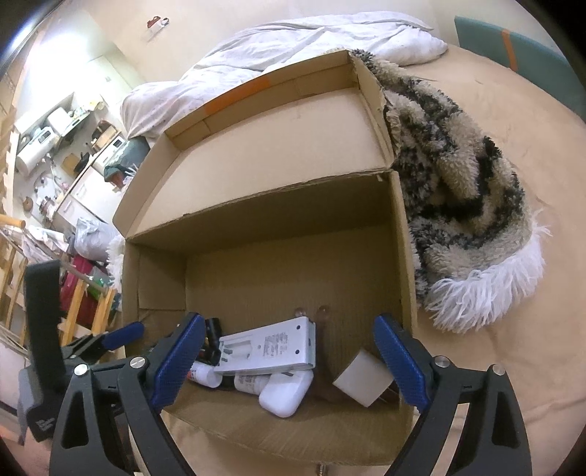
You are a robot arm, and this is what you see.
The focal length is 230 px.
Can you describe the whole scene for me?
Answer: An open cardboard box with some white and dark items inside sits on a rumpled beige surface, with a shaggy black, white and tan textile beside it and a pale bundled cloth behind. A black gripper with blue pads reaches in from the bottom of the view. On the left, the background is a cluttered room with wooden chair-like frames and assorted household things.
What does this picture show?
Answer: It shows an open cardboard box holding a few mostly white items, resting on a beige cloth-like surface with a gripper's blue-tipped fingers reaching toward it.
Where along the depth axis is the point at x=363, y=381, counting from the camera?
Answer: approx. 163 millimeters
